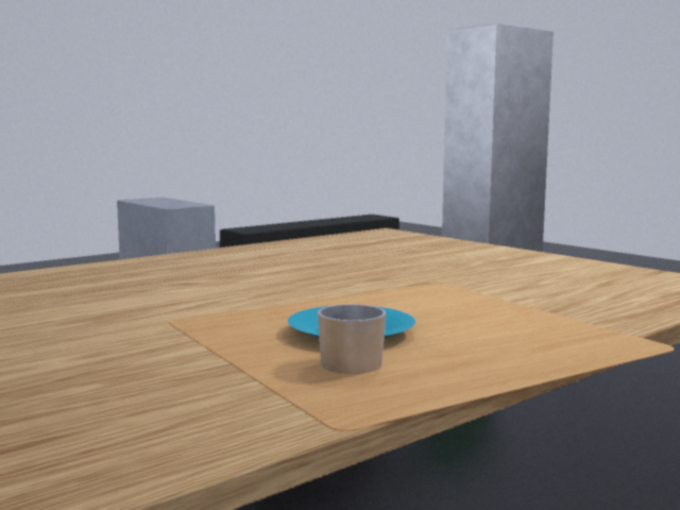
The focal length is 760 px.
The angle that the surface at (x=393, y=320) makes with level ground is 22 degrees.
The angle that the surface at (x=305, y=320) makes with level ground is 21 degrees.
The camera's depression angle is 10 degrees.
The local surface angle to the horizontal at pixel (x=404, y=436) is 90 degrees.
